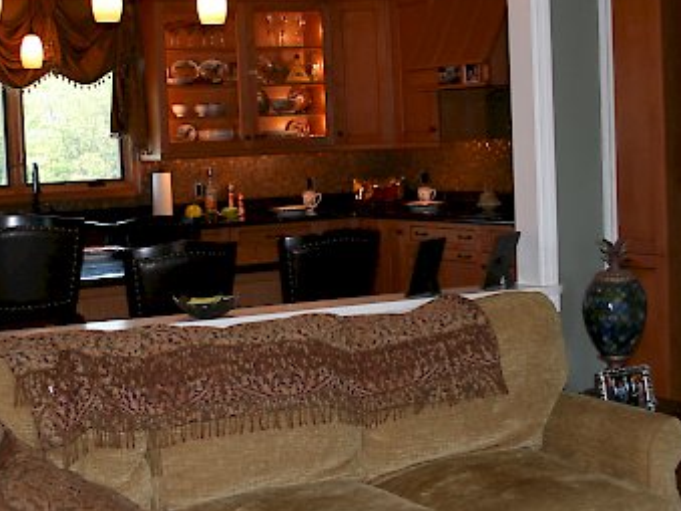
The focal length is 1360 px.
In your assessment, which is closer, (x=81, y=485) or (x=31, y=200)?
(x=81, y=485)

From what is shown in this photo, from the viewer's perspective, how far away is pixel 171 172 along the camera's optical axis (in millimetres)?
9164

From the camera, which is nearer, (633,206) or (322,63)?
(633,206)

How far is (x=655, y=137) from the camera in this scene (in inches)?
256

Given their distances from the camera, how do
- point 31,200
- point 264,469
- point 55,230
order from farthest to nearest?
point 31,200 → point 55,230 → point 264,469

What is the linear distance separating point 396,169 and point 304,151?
0.85 m

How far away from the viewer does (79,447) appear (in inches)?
144

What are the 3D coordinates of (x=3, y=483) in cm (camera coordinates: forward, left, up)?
(317, 80, -54)

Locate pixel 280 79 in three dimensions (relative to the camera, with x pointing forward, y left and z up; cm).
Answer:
(933, 42, 121)

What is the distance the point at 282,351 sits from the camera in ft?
13.3

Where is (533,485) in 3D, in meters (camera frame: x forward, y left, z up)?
(3.94, -0.55, -0.66)

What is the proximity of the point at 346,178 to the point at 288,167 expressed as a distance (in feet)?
1.55

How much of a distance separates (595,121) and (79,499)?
8.69 feet

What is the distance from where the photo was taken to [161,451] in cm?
381

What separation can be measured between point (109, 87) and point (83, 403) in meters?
5.66

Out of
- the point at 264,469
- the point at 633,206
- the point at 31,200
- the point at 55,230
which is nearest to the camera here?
the point at 264,469

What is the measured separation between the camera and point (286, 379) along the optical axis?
4.01m

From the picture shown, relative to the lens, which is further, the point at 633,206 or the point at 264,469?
the point at 633,206

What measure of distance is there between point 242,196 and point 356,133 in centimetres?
91

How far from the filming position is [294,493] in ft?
12.8

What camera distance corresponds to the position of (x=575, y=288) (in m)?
5.06

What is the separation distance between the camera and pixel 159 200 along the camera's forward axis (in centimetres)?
891

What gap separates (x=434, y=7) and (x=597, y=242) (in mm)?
3910
